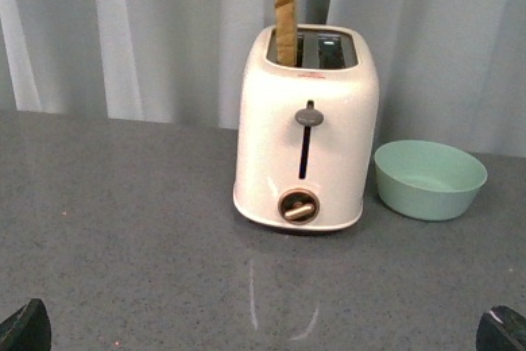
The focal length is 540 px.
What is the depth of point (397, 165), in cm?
64.9
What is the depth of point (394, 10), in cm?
64.6
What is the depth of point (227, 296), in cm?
47.1
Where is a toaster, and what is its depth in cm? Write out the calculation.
Position in the image: (309, 112)
Edges: (239, 121), (372, 134)
Size in the image = √((372 - 239)² + (134 - 121)²) = 134 px
Actual size ≈ 12.2 cm
Depth = focal length · actual size / size in the image = 540 · 12.2 / 134 = 49.2 cm
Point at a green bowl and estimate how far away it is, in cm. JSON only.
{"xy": [425, 191], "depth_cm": 55.1}
